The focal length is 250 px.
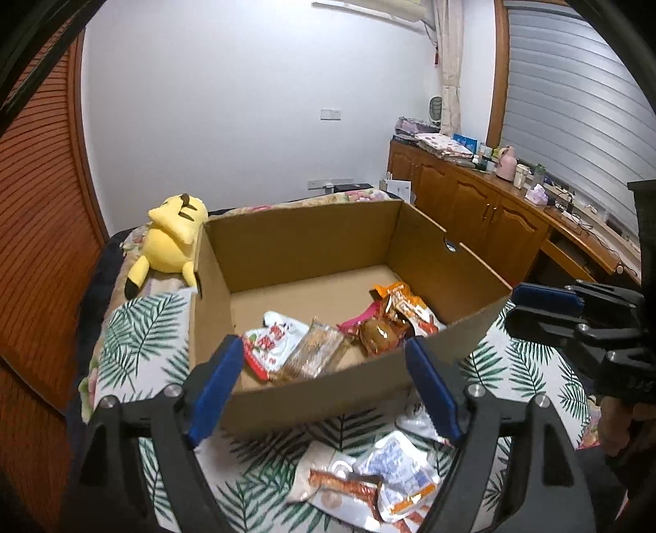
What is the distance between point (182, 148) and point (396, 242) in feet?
5.944

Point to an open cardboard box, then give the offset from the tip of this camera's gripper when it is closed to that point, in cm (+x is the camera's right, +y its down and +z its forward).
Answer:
(312,394), offset (-0.9, 5.1, 3.2)

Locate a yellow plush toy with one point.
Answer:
(172, 242)

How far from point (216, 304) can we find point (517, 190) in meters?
1.708

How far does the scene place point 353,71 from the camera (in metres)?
1.540

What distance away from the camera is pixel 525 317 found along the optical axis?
10.5 cm

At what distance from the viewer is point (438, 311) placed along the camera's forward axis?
1.125 ft

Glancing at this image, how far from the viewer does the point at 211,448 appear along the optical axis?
0.626 ft

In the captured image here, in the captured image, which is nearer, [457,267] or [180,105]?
[457,267]

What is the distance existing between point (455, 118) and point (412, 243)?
6.387 feet

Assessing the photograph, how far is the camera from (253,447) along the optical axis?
20.0 cm

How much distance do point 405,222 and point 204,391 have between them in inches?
14.98

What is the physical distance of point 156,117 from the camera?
4.079 feet

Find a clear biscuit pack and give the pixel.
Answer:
[314,355]

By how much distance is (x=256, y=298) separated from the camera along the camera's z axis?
0.368m

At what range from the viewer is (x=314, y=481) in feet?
0.542

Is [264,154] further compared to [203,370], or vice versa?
[264,154]

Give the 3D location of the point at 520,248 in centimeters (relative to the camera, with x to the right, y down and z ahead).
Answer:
(111.0, -13.7, 111.1)

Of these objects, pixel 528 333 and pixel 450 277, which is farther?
pixel 450 277

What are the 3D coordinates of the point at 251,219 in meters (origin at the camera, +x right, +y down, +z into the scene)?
(-0.098, -0.070, 0.319)
